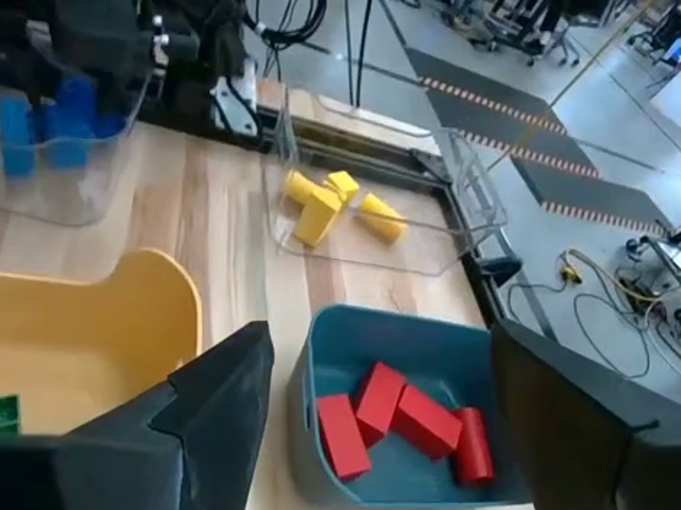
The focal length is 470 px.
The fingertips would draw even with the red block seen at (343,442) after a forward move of 18.7 cm.
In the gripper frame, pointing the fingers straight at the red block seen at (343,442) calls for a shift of 0.2 cm left and 19.3 cm down.
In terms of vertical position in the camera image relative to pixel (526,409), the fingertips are further up.
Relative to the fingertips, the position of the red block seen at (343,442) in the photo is lower.
